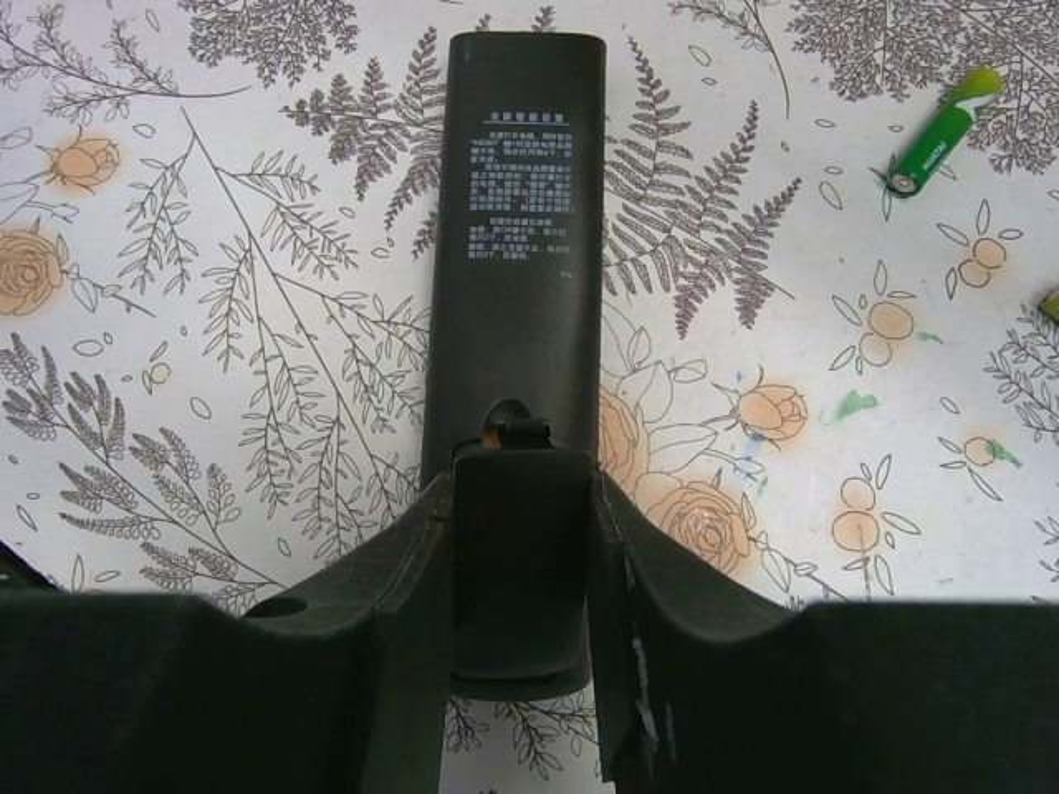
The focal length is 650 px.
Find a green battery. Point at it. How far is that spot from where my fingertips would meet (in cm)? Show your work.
Where the fingertips would meet: pixel (524, 488), depth ≈ 14.9 cm
Green battery: pixel (983, 83), depth ≈ 18.5 cm
Ahead = object depth − fingertip depth = 18.5 − 14.9 = 3.6 cm
Right of the fingertips ≈ 13.2 cm
Down from the fingertips ≈ -11.1 cm
Straight-line distance = √(ahead² + right² + down²) = √(3.6² + 13.2² + (-11.1)²) = 17.6 cm
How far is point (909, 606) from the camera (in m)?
0.035
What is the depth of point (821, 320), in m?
0.185
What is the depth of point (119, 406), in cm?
18.6
